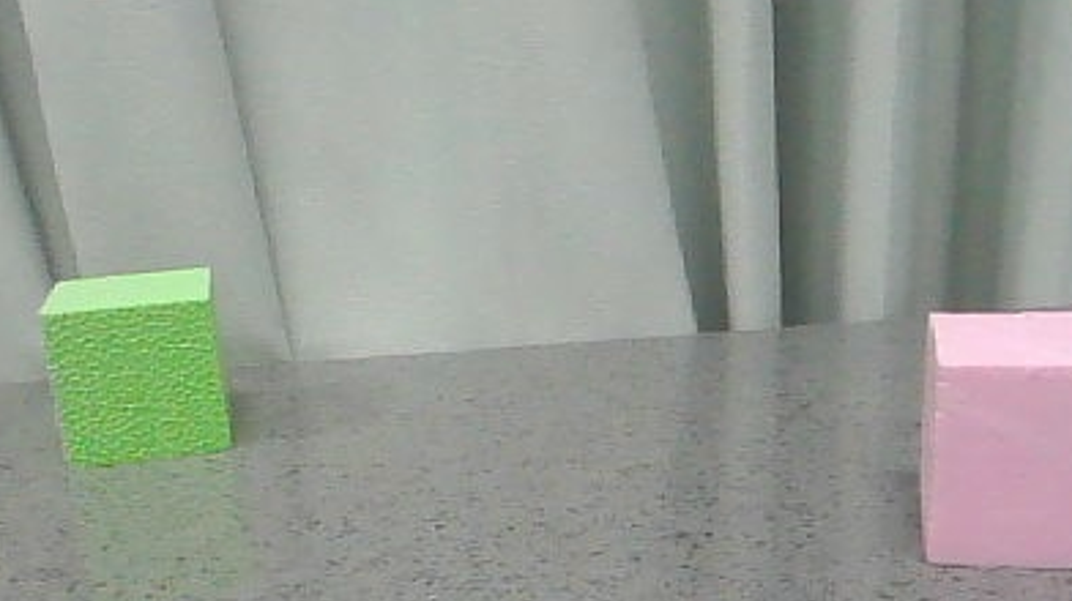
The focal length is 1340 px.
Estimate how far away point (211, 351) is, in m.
0.505
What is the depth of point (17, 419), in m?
0.574
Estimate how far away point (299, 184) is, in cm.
62.1
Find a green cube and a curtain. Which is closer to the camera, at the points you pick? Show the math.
Green cube: pixel (138, 364), depth: about 49.9 cm
Curtain: pixel (490, 99), depth: about 61.0 cm
Depths: 49.9 < 61.0
Answer: green cube
